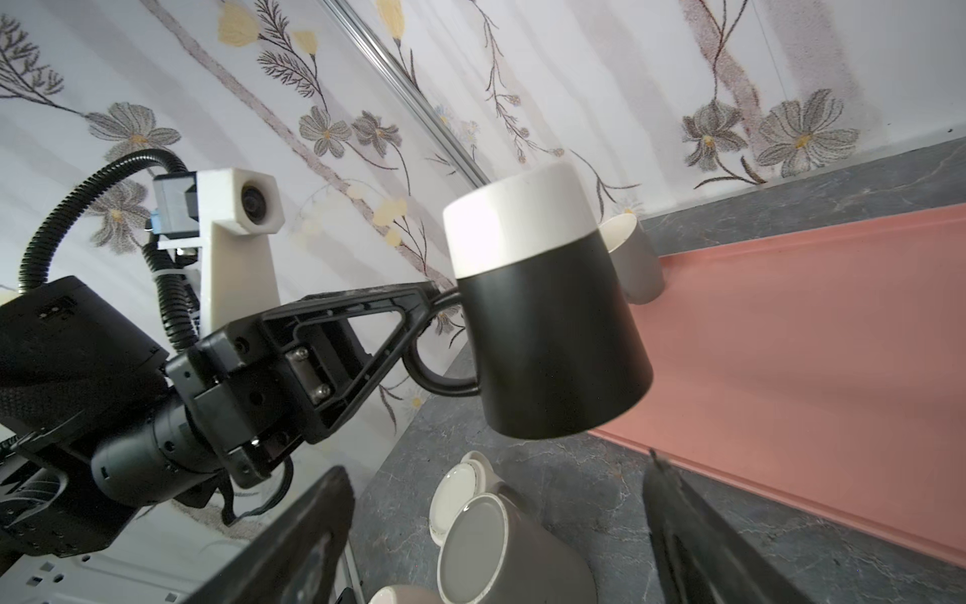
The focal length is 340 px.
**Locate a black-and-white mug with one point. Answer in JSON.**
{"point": [544, 313]}

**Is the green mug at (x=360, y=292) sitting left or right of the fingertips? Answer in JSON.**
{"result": null}

